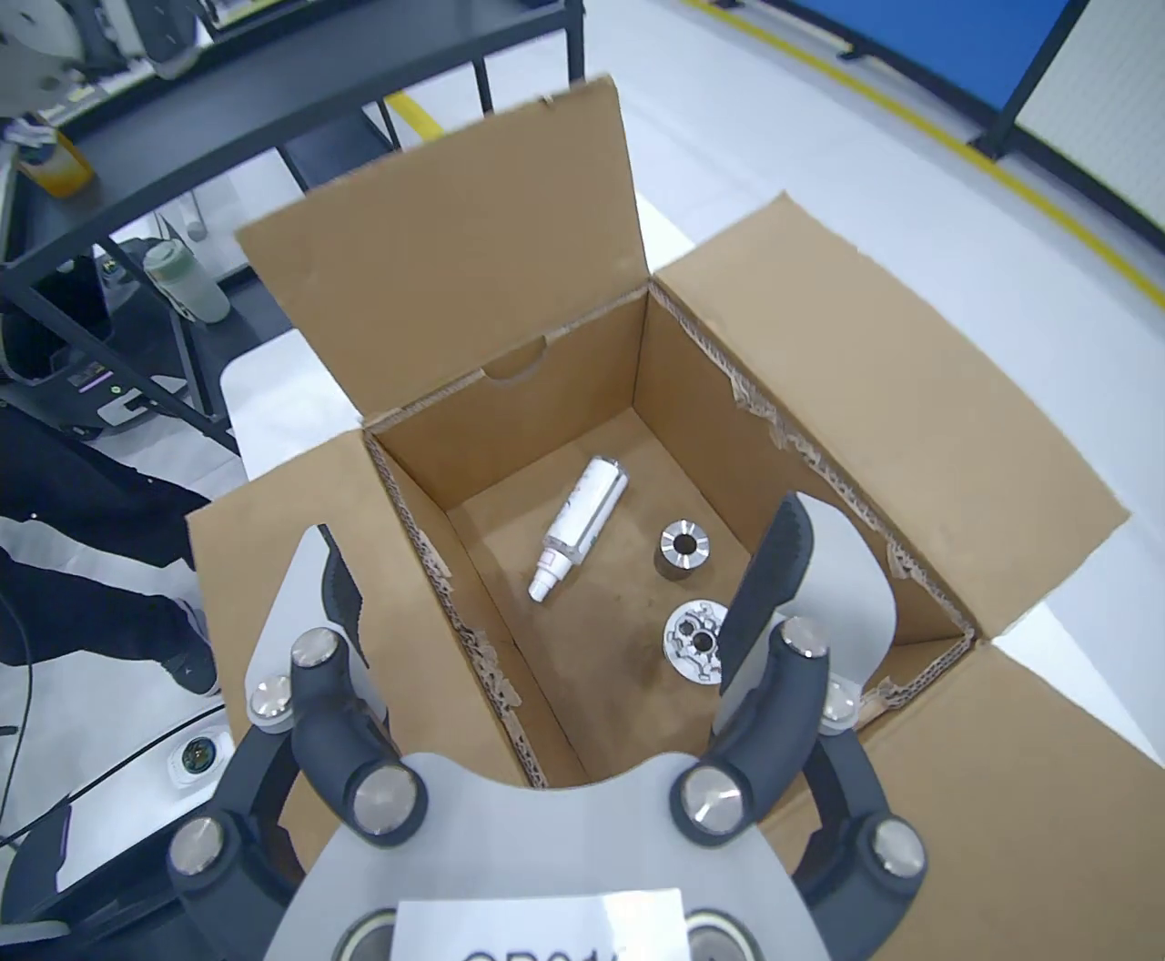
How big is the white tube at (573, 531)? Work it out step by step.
Physical size: about 13.4 cm
Edges: (533, 599), (616, 461)
Size in the image = sqrt((616 - 533)^2 + (599 - 461)^2) = 161 px
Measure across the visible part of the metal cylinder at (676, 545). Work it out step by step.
Physical size: about 3.8 cm
Edges: (663, 529), (695, 569)
Size in the image = sqrt((695 - 663)^2 + (569 - 529)^2) = 51 px
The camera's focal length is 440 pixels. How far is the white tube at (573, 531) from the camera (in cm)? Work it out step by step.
Depth = focal length * physical size / size in the image = 440 * 13.4 / 161 = 36.6 cm
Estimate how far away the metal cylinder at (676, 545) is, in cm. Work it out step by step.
Depth = focal length * physical size / size in the image = 440 * 3.8 / 51 = 32.8 cm
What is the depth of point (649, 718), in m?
0.34
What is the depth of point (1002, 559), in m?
0.22
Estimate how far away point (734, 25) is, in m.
1.92
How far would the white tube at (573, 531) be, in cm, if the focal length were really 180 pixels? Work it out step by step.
Depth = focal length * physical size / size in the image = 180 * 13.4 / 161 = 15.0 cm
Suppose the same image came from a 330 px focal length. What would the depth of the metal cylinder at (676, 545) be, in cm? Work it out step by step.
Depth = focal length * physical size / size in the image = 330 * 3.8 / 51 = 24.6 cm
